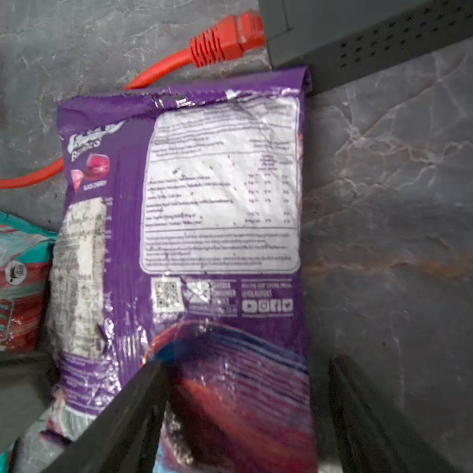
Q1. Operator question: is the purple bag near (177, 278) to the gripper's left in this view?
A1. yes

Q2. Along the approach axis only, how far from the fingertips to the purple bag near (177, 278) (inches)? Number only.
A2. 0.6

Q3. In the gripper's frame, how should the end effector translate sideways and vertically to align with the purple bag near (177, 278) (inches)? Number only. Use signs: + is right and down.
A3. (-1.0, -1.2)

